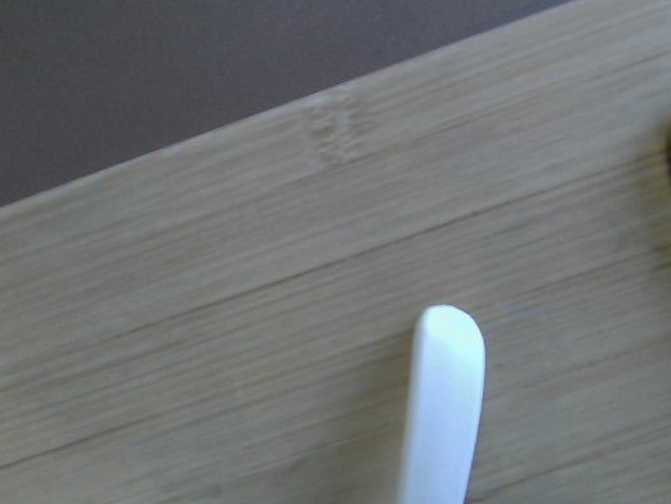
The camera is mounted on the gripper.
> What's the distance from my viewpoint to pixel (605, 152)? A rough figure will do.
It's roughly 145 mm from the lens.
> Guess how far pixel (563, 454) is from the lens. A rough figure will do.
It's roughly 151 mm from the lens.
> need distance pixel (605, 152) to pixel (151, 272)
A rough figure will do.
About 117 mm.
